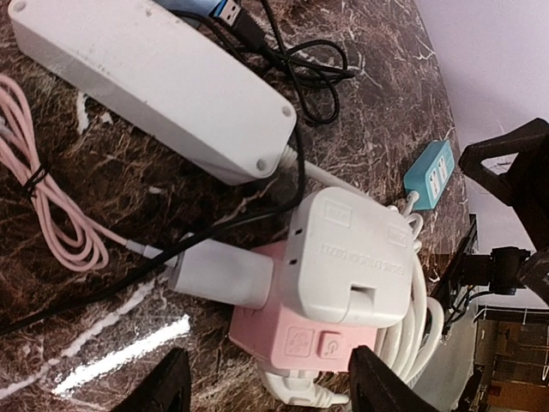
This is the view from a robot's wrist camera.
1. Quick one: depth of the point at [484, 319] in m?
0.650
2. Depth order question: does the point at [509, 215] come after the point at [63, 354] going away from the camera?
yes
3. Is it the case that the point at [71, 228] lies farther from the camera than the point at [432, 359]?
no
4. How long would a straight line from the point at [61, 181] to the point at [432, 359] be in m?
0.570
